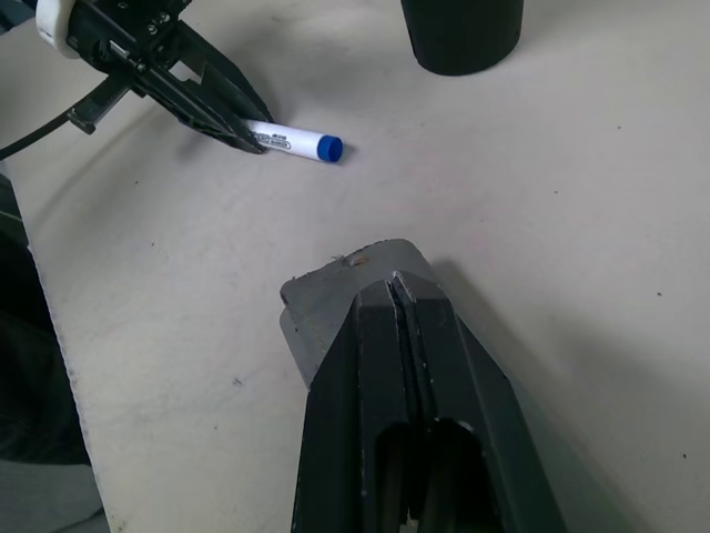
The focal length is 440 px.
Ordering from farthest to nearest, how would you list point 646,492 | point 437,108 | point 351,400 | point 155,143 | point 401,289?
point 155,143 > point 437,108 > point 646,492 > point 401,289 > point 351,400

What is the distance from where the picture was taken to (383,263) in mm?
140

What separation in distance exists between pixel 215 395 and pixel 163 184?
0.145 meters

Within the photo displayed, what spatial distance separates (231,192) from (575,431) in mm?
199

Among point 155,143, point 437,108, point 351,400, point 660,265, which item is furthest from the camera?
point 155,143

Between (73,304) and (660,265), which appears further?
(73,304)

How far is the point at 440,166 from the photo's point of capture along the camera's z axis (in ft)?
0.691

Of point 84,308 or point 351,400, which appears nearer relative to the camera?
point 351,400

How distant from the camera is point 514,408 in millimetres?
63

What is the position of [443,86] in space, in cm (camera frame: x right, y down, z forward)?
(5.2, -9.8, 23.9)

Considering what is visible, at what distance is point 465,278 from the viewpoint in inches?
6.84

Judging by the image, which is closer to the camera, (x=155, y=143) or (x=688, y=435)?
(x=688, y=435)

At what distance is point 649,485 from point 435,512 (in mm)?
96

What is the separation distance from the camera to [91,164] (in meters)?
0.306

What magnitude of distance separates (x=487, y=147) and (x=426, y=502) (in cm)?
17.7

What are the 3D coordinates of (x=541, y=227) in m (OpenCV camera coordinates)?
(0.077, -0.016, 0.175)

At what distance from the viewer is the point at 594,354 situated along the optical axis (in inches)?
5.71

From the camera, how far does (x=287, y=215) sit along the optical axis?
0.744ft

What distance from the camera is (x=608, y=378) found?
0.459 feet

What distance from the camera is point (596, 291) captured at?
0.155m

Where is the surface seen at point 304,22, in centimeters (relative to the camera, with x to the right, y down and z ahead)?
(-3.1, -17.7, 31.9)

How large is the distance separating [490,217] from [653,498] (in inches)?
4.28

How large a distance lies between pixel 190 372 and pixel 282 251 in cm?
6.9
